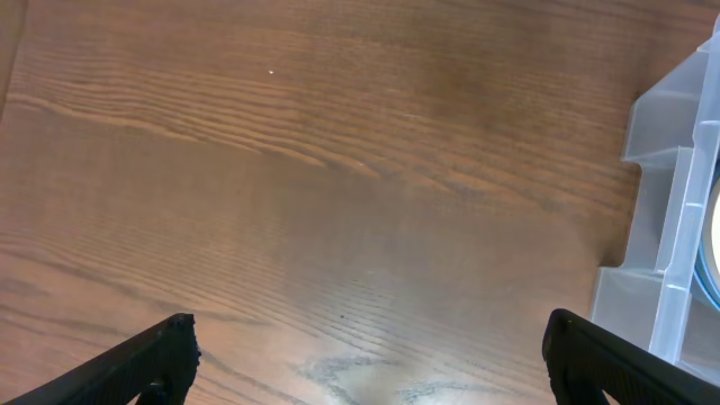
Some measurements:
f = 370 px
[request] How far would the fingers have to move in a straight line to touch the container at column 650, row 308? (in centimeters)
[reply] 23.9
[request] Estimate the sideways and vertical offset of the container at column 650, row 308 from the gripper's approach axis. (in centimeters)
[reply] right 18.9, down 9.4
